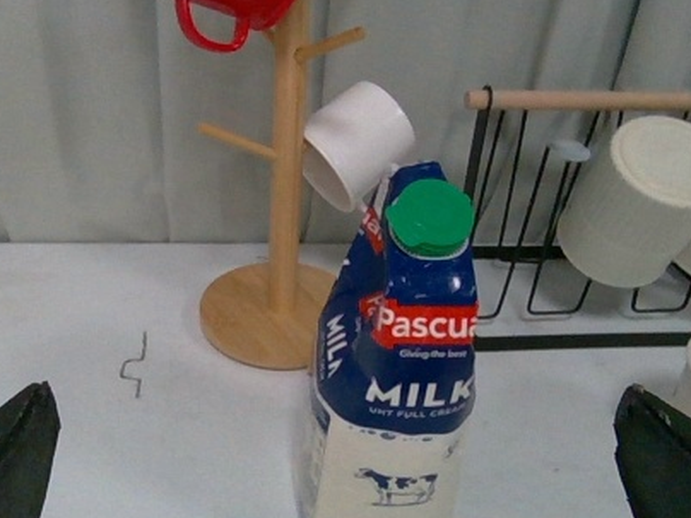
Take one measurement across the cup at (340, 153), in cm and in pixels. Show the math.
Real size ≈ 8.5 cm
Opposite edges: (311, 184), (393, 100)
Size in the image = √((393 − 311)² + (184 − 100)²) = 117 px
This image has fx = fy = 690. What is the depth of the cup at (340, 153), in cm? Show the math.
Distance from the camera = focal length × real size ÷ size in the image = 690 × 8.5 ÷ 117 = 50.1 cm
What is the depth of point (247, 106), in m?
0.53
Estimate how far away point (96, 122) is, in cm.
54.1
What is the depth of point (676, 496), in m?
0.09
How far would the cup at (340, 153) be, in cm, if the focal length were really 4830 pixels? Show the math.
Distance from the camera = focal length × real size ÷ size in the image = 4830 × 8.5 ÷ 117 = 350.9 cm
